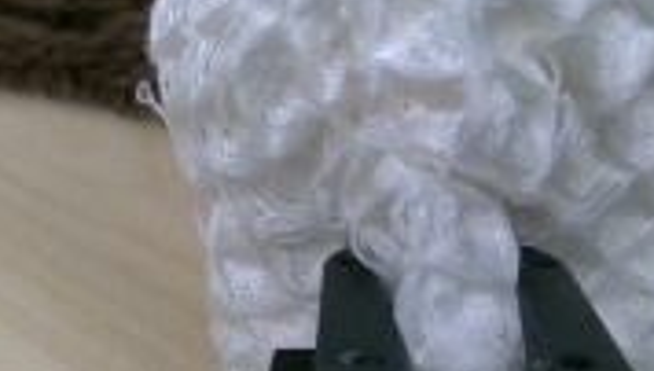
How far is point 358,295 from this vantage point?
0.088m

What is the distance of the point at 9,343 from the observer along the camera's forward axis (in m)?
0.137

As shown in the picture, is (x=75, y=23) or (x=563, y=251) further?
(x=75, y=23)

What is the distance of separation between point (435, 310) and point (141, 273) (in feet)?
0.248

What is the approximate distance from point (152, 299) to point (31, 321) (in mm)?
21

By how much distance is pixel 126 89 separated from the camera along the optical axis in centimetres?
15.2

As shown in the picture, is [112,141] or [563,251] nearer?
[563,251]

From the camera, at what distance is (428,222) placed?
0.087 m

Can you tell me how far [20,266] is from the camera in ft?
0.472

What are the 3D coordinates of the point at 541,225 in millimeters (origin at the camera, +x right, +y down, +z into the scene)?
(26, 5, 95)

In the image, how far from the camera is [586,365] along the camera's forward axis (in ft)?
0.250

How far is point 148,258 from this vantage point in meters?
0.145

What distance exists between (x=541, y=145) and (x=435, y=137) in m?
0.012

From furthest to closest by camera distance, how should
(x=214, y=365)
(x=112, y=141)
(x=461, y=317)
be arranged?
(x=112, y=141) → (x=214, y=365) → (x=461, y=317)

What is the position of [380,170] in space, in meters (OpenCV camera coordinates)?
(0.006, -0.001, 0.090)

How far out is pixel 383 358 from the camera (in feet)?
0.249
